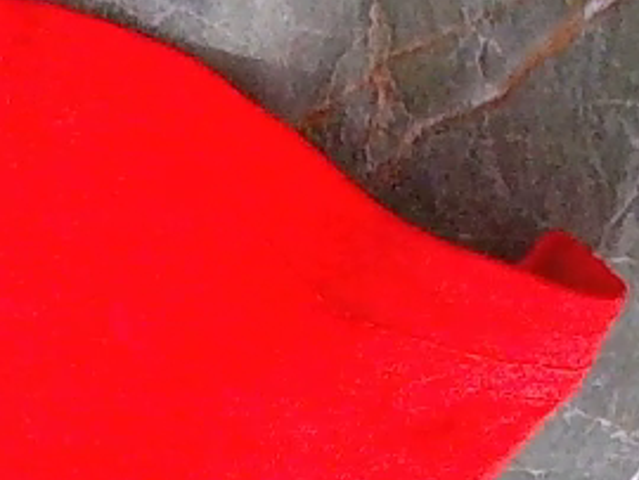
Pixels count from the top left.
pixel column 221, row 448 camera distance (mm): 145
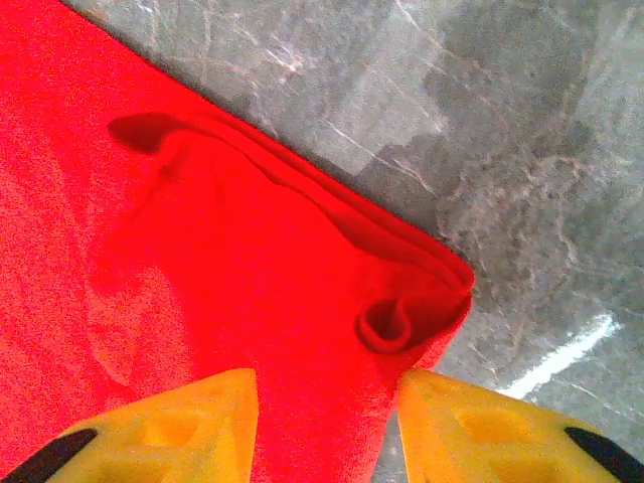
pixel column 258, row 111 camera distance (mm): 105
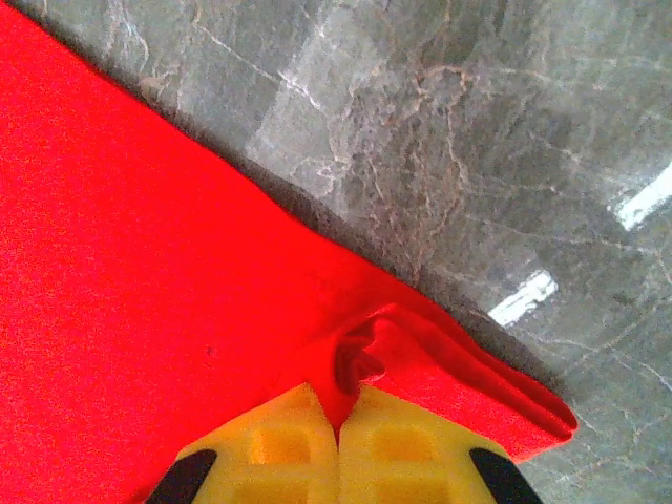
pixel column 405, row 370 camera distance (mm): 112
